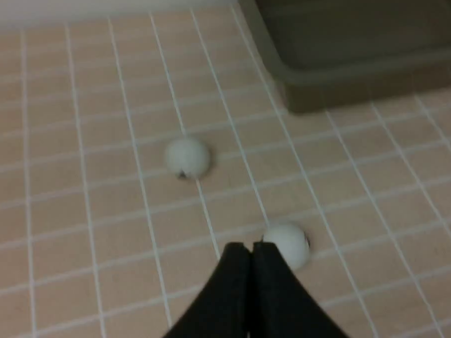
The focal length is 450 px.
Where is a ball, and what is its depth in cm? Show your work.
Position in the image: (284, 235)
Endpoints: (273, 226), (307, 261)
Span in the image = √((307 − 273)² + (261 − 226)²) = 49 px
Real span ≈ 3.7 cm
Depth = focal length × real span / span in the image = 450 × 3.7 / 49 = 34.0 cm
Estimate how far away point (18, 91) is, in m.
0.450
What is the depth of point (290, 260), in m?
0.336
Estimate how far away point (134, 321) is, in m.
0.335
